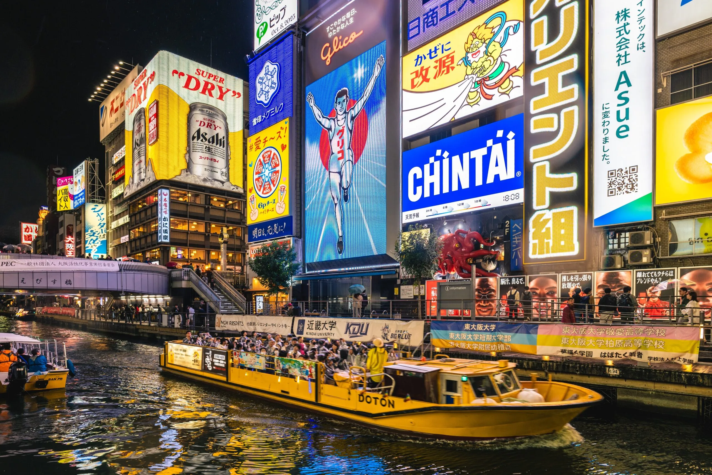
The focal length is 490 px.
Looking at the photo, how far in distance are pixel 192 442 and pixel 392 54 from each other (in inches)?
1506

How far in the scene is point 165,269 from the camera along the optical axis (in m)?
58.4

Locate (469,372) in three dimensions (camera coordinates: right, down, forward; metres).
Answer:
(3.07, 3.65, 13.26)

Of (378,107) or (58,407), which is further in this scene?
(378,107)

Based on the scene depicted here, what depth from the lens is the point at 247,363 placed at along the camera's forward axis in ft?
68.6

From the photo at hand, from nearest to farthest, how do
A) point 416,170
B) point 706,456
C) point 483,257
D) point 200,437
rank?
1. point 706,456
2. point 200,437
3. point 483,257
4. point 416,170

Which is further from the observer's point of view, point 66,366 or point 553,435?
point 66,366

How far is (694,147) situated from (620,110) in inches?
175

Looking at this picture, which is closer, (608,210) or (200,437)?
(200,437)

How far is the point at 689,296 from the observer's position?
18.5 meters

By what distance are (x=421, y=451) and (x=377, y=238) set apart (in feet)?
104

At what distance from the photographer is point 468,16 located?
3756 centimetres

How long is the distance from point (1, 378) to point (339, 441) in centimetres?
1601

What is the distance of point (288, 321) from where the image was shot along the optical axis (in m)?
30.8

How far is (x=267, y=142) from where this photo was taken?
60250 millimetres

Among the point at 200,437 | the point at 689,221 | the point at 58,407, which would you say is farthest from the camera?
the point at 689,221

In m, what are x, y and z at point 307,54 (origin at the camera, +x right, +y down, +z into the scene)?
(-5.59, -21.13, 56.38)

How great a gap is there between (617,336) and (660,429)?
3230mm

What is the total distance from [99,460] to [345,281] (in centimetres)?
3978

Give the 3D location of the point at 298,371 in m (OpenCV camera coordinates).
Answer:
(-2.13, 4.93, 18.03)

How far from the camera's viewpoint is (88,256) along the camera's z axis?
234ft

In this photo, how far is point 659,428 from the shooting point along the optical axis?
14.7 meters

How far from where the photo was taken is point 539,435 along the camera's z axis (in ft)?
42.9
